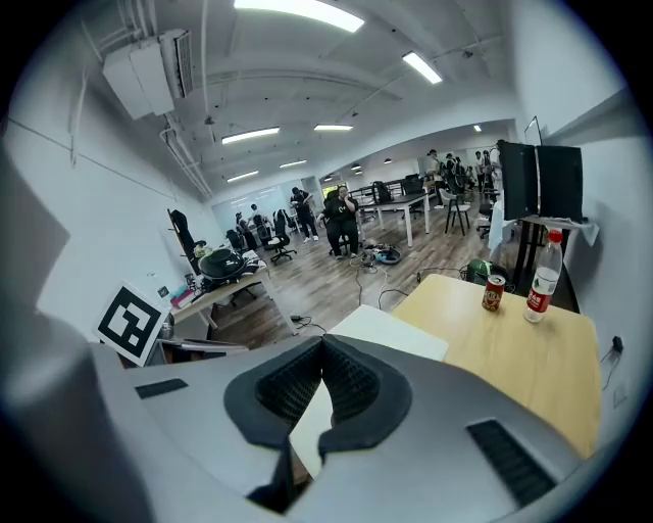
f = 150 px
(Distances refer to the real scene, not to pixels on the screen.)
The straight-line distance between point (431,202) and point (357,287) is 492 centimetres.
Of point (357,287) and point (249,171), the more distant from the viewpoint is point (249,171).
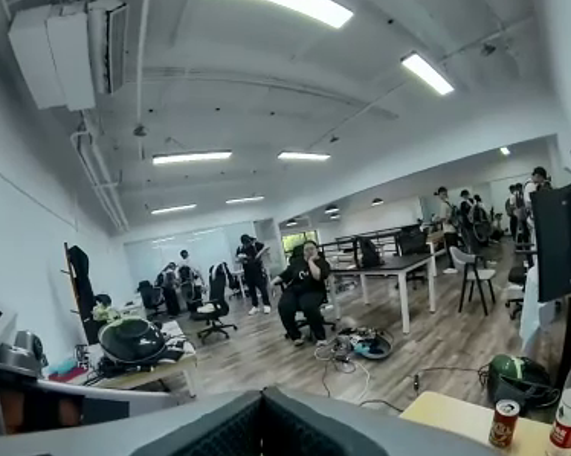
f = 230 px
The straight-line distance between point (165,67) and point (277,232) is 416 centimetres.
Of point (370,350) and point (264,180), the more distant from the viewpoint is point (264,180).
